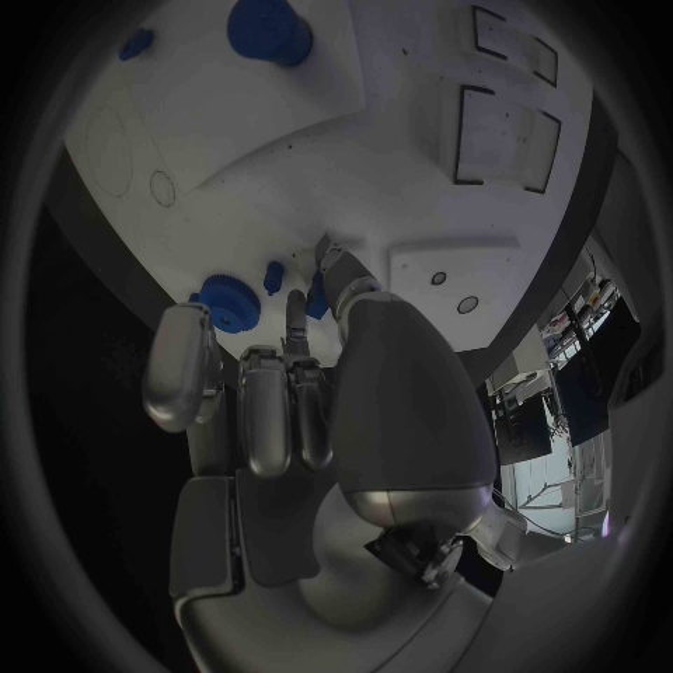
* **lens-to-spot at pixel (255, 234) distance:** 12.0 cm
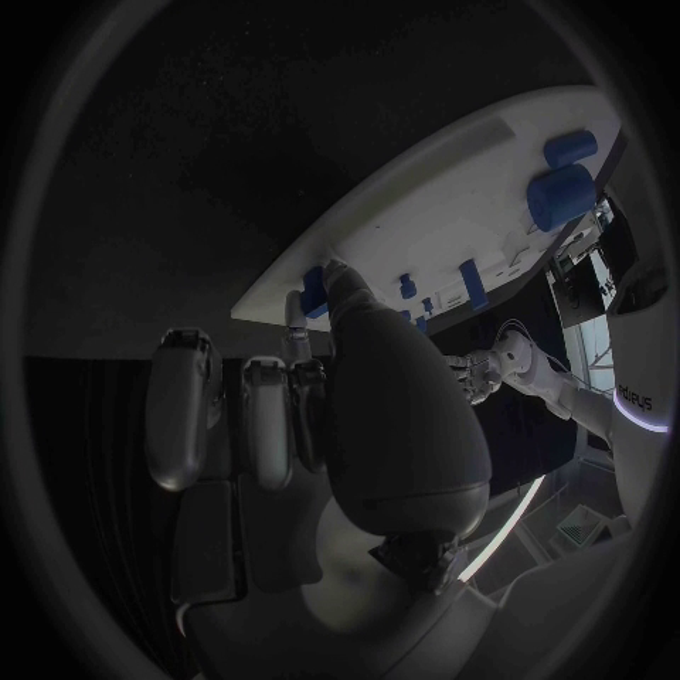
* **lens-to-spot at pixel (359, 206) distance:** 8.9 cm
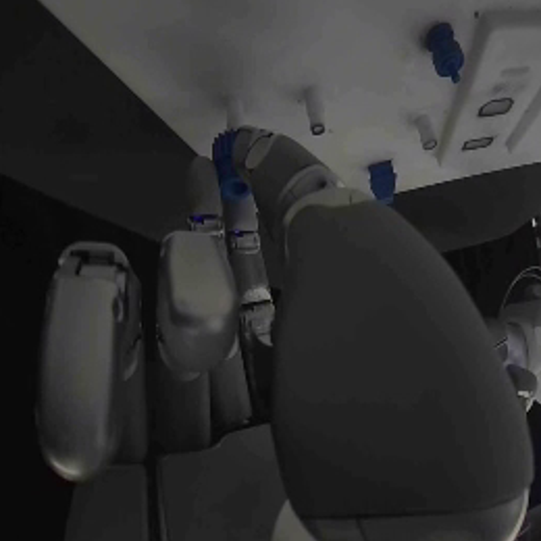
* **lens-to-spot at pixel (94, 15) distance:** 7.4 cm
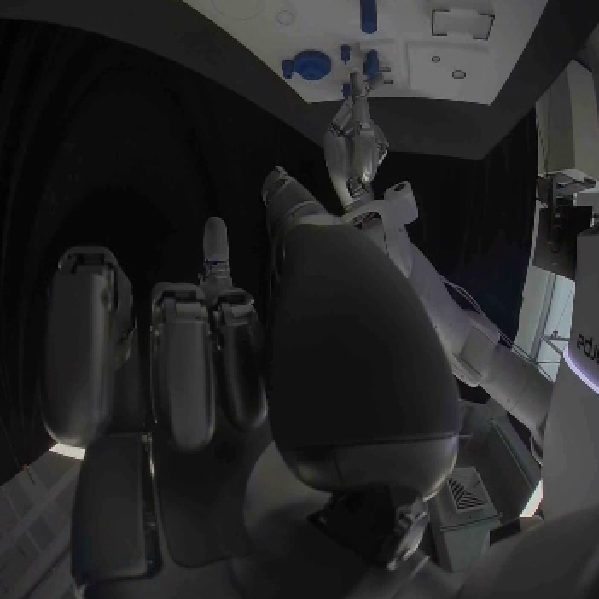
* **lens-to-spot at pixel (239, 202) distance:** 73.4 cm
